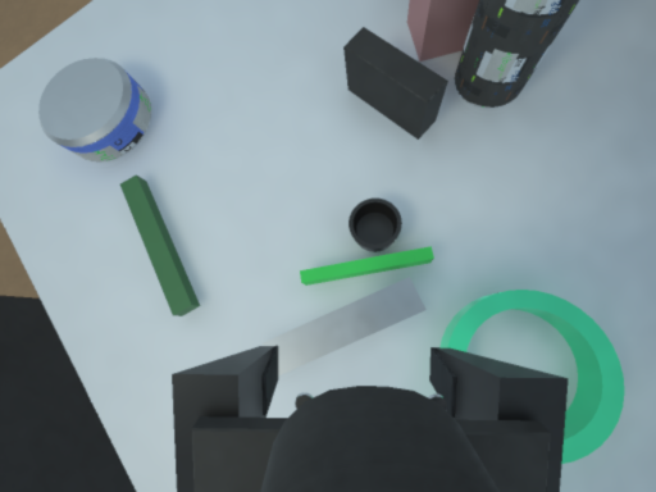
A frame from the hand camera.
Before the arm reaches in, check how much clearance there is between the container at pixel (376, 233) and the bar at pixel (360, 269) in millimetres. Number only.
5

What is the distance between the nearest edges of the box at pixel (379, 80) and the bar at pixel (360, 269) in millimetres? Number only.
91

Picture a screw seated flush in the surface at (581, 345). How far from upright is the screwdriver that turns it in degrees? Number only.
89

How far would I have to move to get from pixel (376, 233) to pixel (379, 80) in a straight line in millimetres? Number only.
111

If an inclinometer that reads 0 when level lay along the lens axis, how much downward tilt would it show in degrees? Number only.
75

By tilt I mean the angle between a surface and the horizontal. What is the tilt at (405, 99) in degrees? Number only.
90

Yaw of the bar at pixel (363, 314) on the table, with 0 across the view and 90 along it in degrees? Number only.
23

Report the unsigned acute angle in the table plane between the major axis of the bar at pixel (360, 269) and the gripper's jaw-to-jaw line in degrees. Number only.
10

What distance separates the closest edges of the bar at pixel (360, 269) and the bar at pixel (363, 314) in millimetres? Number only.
8

